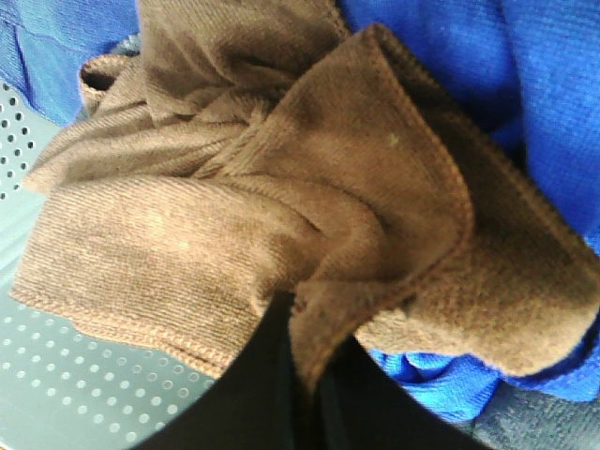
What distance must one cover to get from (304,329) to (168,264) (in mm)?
77

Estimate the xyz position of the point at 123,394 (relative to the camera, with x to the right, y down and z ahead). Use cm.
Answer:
(-10.1, 10.9, 26.9)

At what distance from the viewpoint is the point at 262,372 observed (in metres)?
0.080

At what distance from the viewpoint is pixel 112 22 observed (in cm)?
21.3

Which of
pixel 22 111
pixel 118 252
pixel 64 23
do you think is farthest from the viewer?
pixel 22 111

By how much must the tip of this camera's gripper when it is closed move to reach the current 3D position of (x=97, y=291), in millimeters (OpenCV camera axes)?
(-68, -2, 39)

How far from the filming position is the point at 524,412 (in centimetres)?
17.6

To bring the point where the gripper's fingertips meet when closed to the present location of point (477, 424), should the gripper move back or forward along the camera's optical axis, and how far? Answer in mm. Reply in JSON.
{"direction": "forward", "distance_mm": 74}

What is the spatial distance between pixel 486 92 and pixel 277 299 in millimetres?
72

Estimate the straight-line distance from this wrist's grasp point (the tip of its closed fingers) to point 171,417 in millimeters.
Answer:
180

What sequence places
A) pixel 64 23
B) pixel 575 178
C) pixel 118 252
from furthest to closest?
pixel 64 23
pixel 118 252
pixel 575 178

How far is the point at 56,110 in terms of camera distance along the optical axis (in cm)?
30.4

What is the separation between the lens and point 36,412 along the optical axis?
0.836 feet

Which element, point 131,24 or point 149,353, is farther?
point 149,353

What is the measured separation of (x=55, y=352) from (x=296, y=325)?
245 mm

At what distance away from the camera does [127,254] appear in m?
0.160

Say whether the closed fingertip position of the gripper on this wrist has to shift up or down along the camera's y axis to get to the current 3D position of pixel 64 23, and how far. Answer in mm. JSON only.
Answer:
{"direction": "up", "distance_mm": 120}

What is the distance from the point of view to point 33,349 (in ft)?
0.929

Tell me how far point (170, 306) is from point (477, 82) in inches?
4.38

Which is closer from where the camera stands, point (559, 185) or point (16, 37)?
point (559, 185)

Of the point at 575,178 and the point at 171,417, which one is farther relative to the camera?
the point at 171,417

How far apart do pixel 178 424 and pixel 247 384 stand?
1.4cm

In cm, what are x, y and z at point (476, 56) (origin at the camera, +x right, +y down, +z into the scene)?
(4.2, -3.5, 11.0)

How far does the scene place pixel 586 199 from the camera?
0.100 meters

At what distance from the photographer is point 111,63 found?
8.42 inches

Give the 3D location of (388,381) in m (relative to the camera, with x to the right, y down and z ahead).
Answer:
(0.015, 0.030, 0.078)

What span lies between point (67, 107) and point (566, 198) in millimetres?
283
